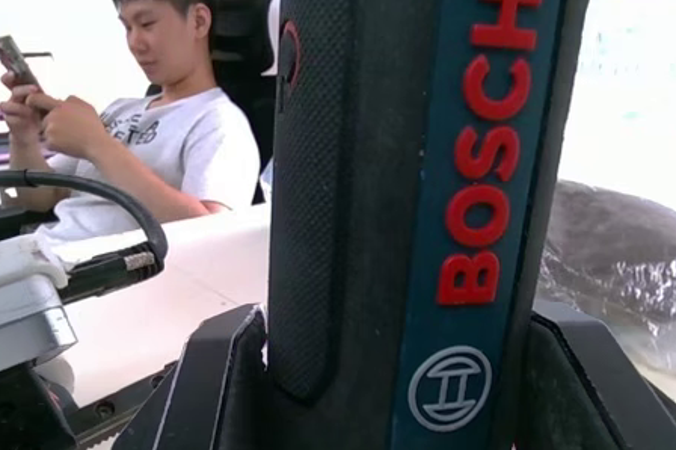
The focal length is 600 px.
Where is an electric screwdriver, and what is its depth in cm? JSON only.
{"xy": [427, 52], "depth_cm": 5.9}
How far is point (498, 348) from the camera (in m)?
0.07
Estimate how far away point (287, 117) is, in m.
0.07
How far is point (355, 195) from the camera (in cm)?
6.5
